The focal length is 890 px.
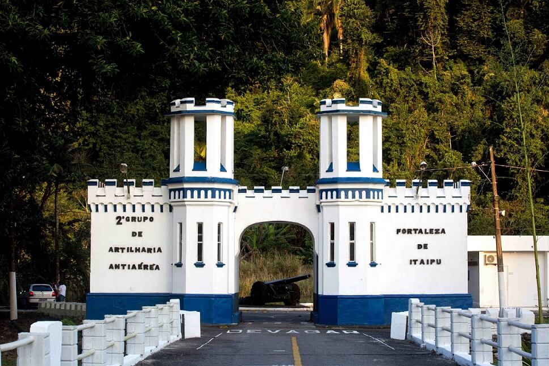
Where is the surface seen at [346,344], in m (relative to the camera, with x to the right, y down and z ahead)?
(1.84, 4.13, 22.87)

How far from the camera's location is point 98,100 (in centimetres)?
2835

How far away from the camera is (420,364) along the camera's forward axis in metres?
17.9

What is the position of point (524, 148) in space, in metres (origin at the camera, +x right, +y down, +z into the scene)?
(6.64, -0.92, 23.74)

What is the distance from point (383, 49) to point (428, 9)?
19.7 ft

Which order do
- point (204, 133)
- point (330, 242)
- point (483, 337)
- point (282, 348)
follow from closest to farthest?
point (483, 337) < point (282, 348) < point (330, 242) < point (204, 133)

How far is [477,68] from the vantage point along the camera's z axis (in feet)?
215

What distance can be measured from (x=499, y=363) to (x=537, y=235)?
1297 inches

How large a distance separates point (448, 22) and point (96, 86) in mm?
47386

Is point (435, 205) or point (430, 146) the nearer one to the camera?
point (435, 205)

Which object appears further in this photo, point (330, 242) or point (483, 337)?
point (330, 242)

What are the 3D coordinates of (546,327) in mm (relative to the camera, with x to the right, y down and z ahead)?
(3841, 2031, 12637)

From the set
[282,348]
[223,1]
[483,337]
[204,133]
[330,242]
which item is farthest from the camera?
[204,133]

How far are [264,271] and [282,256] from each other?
113 inches

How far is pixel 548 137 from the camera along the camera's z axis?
5760cm

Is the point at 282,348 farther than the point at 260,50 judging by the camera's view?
No

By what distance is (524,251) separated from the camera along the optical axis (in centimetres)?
4359

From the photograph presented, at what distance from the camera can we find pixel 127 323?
59.3 feet

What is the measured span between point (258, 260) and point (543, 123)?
20438 millimetres

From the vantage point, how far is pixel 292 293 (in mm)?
44929

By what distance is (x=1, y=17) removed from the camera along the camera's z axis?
879 inches

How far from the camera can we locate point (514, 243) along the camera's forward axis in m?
43.2

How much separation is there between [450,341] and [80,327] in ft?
28.8
